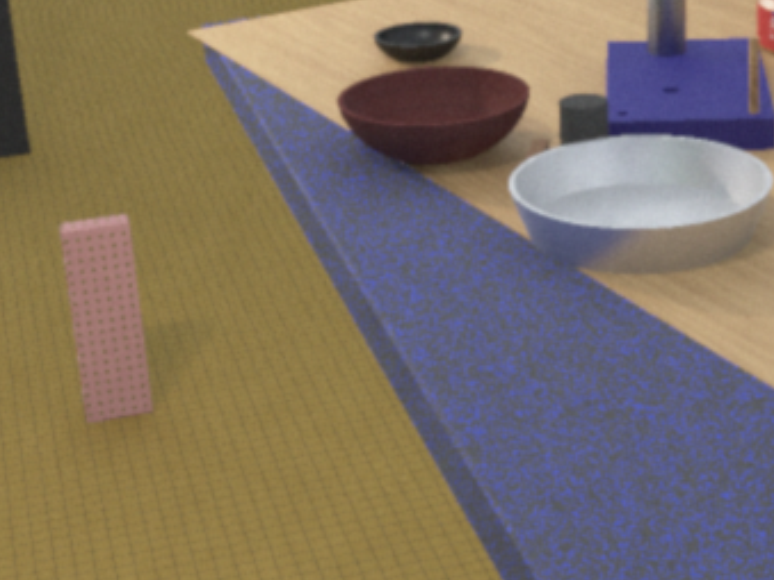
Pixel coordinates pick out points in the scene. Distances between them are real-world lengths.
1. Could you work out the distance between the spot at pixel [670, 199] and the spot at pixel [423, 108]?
18.9 centimetres
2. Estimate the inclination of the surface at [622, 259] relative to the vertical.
21°
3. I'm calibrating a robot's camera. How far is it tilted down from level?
24°
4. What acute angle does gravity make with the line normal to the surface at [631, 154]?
73°
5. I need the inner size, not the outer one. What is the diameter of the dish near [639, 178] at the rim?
12.1 centimetres
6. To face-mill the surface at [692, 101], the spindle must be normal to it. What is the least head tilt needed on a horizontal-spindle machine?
90°
